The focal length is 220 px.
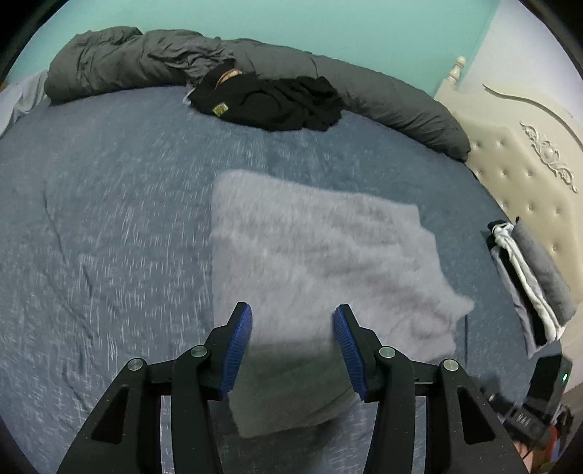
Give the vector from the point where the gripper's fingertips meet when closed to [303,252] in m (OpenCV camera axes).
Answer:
(0.008, -0.032, 0.034)

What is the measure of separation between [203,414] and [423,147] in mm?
980

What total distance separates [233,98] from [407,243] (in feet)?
1.439

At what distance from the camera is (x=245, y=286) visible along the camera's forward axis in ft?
0.482

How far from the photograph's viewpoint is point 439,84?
812 millimetres

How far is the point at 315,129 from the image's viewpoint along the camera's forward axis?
1.595 feet

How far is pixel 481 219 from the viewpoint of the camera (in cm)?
53.5

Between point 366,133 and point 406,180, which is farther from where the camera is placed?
point 366,133

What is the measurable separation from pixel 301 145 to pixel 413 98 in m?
0.612

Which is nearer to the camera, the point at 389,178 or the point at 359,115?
the point at 389,178

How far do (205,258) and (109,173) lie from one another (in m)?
0.211

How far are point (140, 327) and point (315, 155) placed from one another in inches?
15.57

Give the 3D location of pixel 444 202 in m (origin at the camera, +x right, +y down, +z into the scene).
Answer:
(0.406, -0.120, 0.493)

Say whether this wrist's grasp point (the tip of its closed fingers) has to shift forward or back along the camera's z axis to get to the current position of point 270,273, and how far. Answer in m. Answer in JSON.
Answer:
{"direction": "forward", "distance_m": 0.022}

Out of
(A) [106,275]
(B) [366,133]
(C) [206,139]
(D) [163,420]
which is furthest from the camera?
(B) [366,133]

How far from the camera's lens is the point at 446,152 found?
74.6 centimetres

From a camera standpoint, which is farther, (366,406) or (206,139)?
(206,139)

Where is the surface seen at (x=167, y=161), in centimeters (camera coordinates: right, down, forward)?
(-18.4, -12.6, 27.3)

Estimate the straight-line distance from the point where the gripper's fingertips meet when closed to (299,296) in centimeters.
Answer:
1.6

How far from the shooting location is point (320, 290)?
0.150 meters

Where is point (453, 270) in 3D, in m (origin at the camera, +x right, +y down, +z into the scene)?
(0.297, 0.042, 0.335)

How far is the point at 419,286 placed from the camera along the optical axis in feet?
0.534

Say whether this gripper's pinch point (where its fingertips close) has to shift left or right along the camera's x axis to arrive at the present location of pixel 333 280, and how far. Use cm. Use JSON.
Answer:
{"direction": "right", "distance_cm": 2.9}

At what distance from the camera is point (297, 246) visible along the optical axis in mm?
166

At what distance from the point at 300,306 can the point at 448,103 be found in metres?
1.362

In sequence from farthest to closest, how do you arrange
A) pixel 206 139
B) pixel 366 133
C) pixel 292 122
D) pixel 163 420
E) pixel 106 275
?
pixel 366 133 → pixel 292 122 → pixel 206 139 → pixel 106 275 → pixel 163 420

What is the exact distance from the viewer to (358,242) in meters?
0.180
